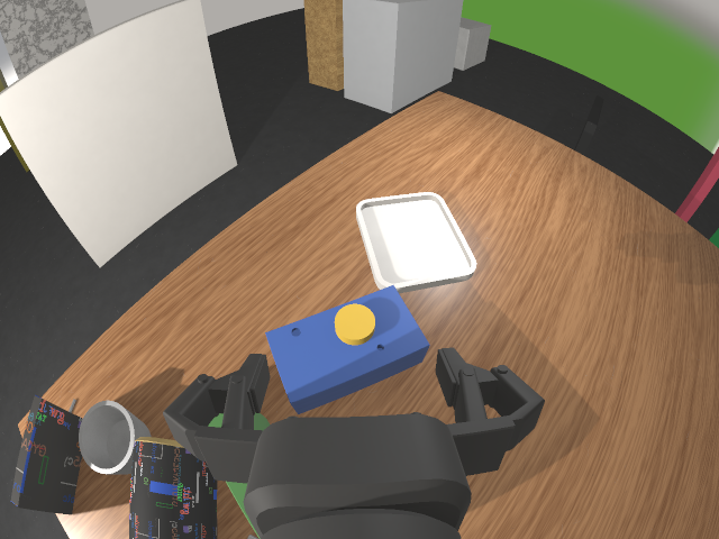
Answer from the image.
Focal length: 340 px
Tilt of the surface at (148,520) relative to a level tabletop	2°
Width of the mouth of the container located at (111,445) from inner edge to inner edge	0.063 meters
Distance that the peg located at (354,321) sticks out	0.011 meters
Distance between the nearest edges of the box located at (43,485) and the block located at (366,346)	0.234 meters
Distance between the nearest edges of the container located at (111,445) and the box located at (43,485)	0.025 meters
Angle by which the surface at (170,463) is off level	23°
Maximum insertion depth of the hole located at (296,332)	0.004 meters
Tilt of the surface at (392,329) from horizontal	0°
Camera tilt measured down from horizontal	53°
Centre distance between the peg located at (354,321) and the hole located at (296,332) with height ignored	0.053 meters
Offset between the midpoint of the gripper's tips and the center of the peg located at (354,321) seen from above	0.085 meters
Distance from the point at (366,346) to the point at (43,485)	0.355 meters
